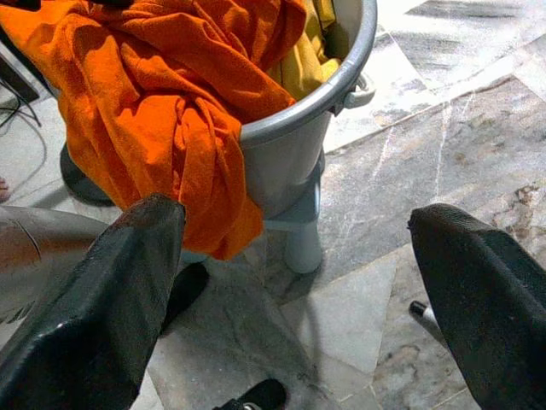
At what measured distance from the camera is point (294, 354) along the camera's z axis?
2.393 ft

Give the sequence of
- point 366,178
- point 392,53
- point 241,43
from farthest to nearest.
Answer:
point 392,53
point 366,178
point 241,43

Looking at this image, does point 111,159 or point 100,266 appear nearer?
point 100,266

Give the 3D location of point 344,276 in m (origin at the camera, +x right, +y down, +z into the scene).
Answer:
(0.156, 0.159, 0.773)

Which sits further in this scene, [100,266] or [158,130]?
[158,130]

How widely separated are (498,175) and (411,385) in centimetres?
52.9

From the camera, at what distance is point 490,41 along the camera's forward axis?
0.97 meters

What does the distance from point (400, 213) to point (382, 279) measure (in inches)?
6.48

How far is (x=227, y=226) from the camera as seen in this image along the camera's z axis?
0.31 m

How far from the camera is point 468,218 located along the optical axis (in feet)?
0.27

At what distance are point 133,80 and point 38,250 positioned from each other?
0.534ft

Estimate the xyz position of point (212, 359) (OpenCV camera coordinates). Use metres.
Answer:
(-0.135, 0.329, 0.737)

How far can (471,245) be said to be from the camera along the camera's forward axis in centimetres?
7.1

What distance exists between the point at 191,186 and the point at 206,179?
0.041 feet

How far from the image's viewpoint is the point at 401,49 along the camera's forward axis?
3.207 feet

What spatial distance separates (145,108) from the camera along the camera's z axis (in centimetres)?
26.2

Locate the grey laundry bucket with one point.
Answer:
[299,150]

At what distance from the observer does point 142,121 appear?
0.846 feet
